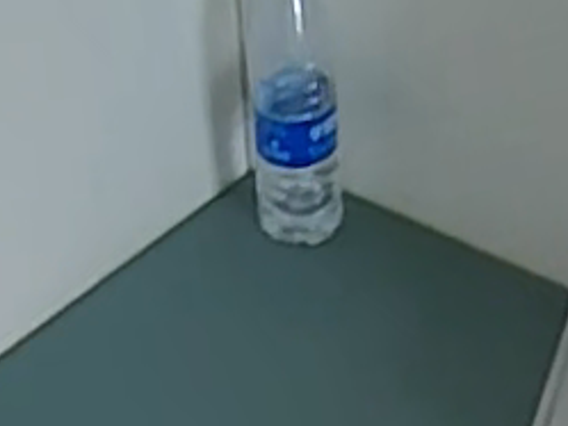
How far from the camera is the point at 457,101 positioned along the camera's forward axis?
3.175 feet

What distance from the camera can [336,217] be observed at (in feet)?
3.418

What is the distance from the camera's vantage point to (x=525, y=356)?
2.958 ft

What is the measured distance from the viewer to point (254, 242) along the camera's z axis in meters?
1.046

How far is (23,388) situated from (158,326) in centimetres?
10.5

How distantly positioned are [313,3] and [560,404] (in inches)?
12.36

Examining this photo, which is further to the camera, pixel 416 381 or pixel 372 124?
pixel 372 124

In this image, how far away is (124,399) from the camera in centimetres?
93.1

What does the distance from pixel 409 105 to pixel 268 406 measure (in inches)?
9.09

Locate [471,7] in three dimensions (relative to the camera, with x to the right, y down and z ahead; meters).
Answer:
(0.117, -0.128, 0.912)

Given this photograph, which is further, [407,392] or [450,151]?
[450,151]

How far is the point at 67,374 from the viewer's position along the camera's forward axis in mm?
951

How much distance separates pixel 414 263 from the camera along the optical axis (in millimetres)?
1009

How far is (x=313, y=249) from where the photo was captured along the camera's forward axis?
1040 mm

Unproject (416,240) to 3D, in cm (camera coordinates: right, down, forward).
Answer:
(9.5, 2.0, 103.2)

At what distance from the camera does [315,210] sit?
1032mm

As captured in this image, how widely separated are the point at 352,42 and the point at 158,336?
0.240 metres

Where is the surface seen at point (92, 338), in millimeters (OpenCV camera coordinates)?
(-134, 88, 979)

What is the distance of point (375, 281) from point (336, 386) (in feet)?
0.367

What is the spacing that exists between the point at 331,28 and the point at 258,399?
0.256m
